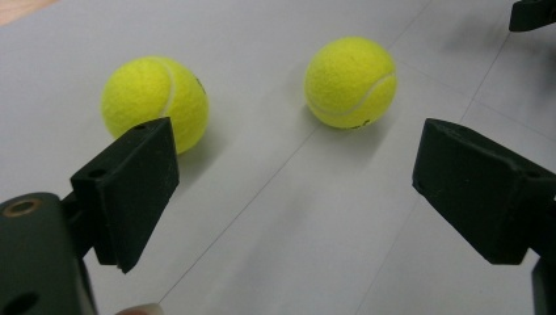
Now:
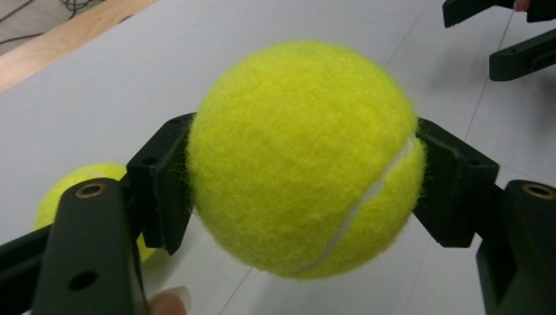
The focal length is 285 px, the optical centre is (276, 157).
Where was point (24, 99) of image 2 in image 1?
[68, 16]
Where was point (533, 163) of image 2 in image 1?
[534, 117]
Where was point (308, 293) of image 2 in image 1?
[330, 194]
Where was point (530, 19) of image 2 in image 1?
out of view
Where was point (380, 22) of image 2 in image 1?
out of view
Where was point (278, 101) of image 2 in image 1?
out of view
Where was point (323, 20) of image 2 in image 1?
out of view
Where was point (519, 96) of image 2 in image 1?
[529, 63]
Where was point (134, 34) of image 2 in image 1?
out of view
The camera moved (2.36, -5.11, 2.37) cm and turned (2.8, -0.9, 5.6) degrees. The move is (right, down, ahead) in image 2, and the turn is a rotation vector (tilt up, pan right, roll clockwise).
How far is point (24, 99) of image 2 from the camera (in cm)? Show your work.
Match in image 1: (68, 16)
Lens distortion: small
With the camera's turn undone = (68, 16) rotated by (-2.8, 0.9, -5.6) degrees = (67, 54)
Parallax in y = 54 - 99 = -45 px
Pixels from centre = 54 - 157 = -103 px
Depth = (focal length * move down - pixels from centre * move ahead) / parallax = (285 * (-5.11) - (-103) * 2.37) / (-45) = (-1456.35 - (-244.11)) / (-45) = -1212.24 / (-45) = 26.9 cm
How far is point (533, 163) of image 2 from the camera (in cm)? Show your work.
Match in image 1: (534, 117)
Lens distortion: small
With the camera's turn undone = (534, 117) rotated by (-2.8, 0.9, -5.6) degrees = (536, 105)
Parallax in y = 105 - 163 = -58 px
Pixels from centre = 105 - 157 = -52 px
Depth = (focal length * move down - pixels from centre * move ahead) / parallax = (285 * (-5.11) - (-52) * 2.37) / (-58) = (-1456.35 - (-123.24)) / (-58) = -1333.11 / (-58) = 23.0 cm
